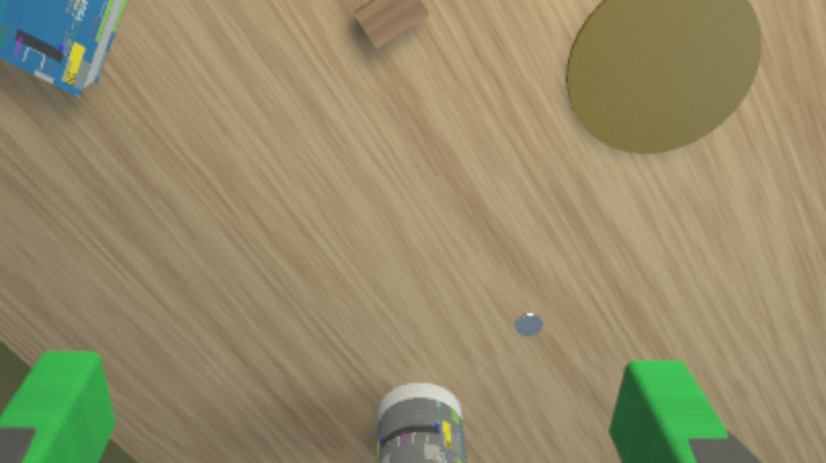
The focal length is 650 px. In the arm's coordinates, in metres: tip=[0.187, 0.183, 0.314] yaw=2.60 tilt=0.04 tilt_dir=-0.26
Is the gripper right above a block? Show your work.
Block: pixel (392, 13)
Going straight down, the gripper lands at: (384, 40)
Offset right in the picture ≈ 0.003 m
Offset up in the picture ≈ 0.014 m
Picture right, in the arm's axes = (cos(yaw), sin(yaw)) = (cos(2.60), sin(2.60)) = (-0.857, 0.516)
Picture up, in the arm's axes = (-sin(yaw), cos(yaw)) = (-0.516, -0.857)
Move = offset right * picture right + offset up * picture up = 0.003 * (-0.857, 0.516) + 0.014 * (-0.516, -0.857) = (-0.010, -0.010) m
Goal = tip + move = (0.187, 0.183) + (-0.010, -0.010) = (0.177, 0.173) m
Length of the move = sqrt((-0.010)^2 + (-0.010)^2) = 0.014 m
Lined up (within 0.02 m)? 0.014 < 0.02, so yes
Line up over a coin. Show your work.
Coin: pixel (529, 324)
Going straight down, the gripper lands at: (384, 40)
Offset right in the picture ≈ 0.105 m
Offset up in the picture ≈ -0.194 m
Picture right, in the arm's axes = (cos(yaw), sin(yaw)) = (cos(2.60), sin(2.60)) = (-0.857, 0.516)
Picture up, in the arm's axes = (-sin(yaw), cos(yaw)) = (-0.516, -0.857)
Move = offset right * picture right + offset up * picture up = 0.105 * (-0.857, 0.516) + (-0.194) * (-0.516, -0.857) = (0.010, 0.220) m
Goal = tip + move = (0.187, 0.183) + (0.010, 0.220) = (0.197, 0.403) m
Length of the move = sqrt(0.010^2 + 0.220^2) = 0.220 m
Lined up to begin with (within 0.02 m)? 0.220 >= 0.02, so no
